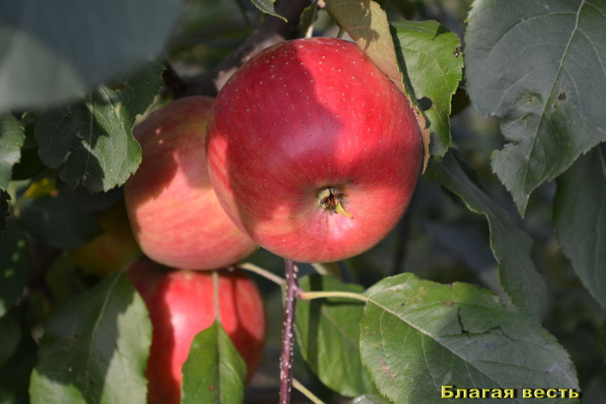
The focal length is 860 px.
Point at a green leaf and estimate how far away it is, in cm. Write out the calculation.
Pixel: (456, 344)
Opposite edges: (362, 325), (574, 368)
Apparent size = √((574 - 362)² + (368 - 325)²) = 216 px
Actual size ≈ 7.8 cm
Depth = focal length · actual size / apparent size = 860 · 7.8 / 216 = 31.1 cm
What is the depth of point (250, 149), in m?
0.283
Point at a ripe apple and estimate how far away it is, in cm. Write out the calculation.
Pixel: (313, 150)
Opposite edges: (278, 43), (348, 256)
Apparent size = √((348 - 278)² + (256 - 43)²) = 224 px
Actual size ≈ 7.5 cm
Depth = focal length · actual size / apparent size = 860 · 7.5 / 224 = 28.8 cm
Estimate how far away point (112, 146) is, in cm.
29.5
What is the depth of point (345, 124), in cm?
27.8
